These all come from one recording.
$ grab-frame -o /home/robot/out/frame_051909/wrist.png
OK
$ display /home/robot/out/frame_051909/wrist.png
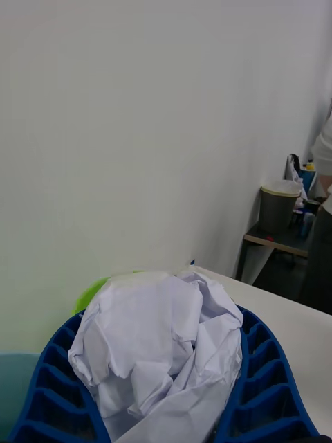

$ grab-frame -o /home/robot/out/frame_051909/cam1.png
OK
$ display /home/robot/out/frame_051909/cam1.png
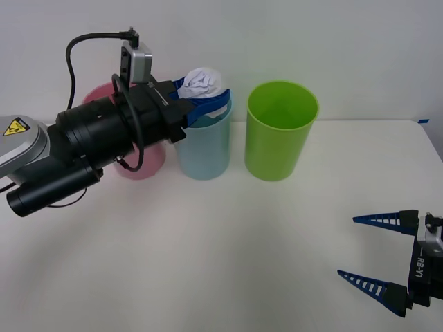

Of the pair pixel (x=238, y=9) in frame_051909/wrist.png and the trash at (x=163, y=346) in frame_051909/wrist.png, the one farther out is pixel (x=238, y=9) in frame_051909/wrist.png.
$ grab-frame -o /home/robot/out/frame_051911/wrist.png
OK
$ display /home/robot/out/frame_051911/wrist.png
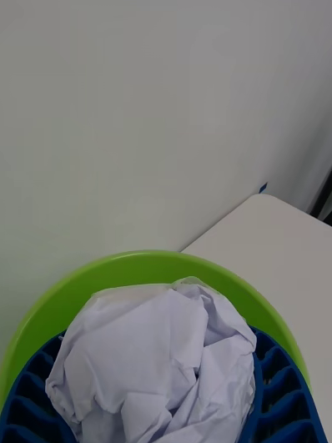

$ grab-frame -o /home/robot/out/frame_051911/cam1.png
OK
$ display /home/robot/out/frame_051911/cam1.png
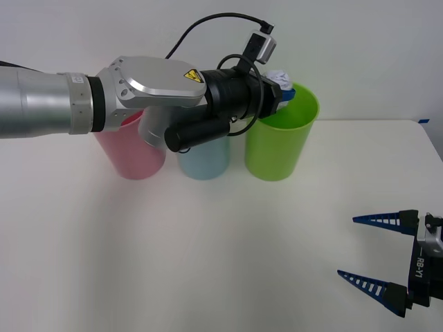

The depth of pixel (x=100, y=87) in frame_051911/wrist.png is 25.7 centimeters.
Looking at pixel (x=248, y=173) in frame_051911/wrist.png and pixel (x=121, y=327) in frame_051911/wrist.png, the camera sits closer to pixel (x=121, y=327) in frame_051911/wrist.png.
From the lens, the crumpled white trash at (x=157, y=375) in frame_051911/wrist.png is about 8.7 centimeters away.
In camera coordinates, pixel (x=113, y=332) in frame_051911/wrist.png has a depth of 9.4 centimeters.
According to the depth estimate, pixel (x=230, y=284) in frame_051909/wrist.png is 79.8 centimeters from the camera.
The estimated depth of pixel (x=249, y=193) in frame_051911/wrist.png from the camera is 64.3 centimeters.
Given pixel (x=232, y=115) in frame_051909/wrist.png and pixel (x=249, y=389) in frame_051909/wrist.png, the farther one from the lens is pixel (x=232, y=115) in frame_051909/wrist.png.
